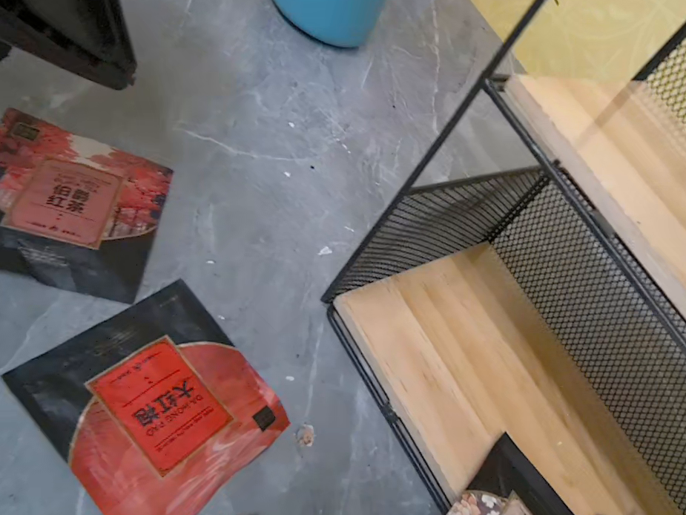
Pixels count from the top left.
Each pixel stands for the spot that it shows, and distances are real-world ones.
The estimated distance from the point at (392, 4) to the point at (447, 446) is 48.6 centimeters.
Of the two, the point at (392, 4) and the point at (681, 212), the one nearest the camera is the point at (681, 212).
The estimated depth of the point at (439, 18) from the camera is 62.4 centimeters.
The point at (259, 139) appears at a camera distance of 35.7 centimeters.
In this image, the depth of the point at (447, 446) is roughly 26.3 centimeters.
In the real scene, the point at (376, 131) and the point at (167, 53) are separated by 16.3 centimeters, point to point.
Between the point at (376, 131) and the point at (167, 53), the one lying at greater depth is the point at (376, 131).
